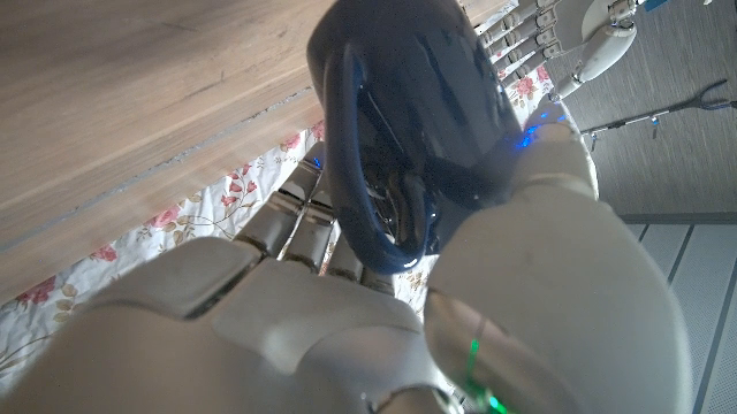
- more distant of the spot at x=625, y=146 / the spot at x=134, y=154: spot at x=625, y=146
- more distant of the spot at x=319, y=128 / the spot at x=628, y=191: spot at x=628, y=191
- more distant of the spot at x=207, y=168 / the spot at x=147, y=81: spot at x=207, y=168
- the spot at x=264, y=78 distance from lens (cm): 25.3
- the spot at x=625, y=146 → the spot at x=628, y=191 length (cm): 32.1
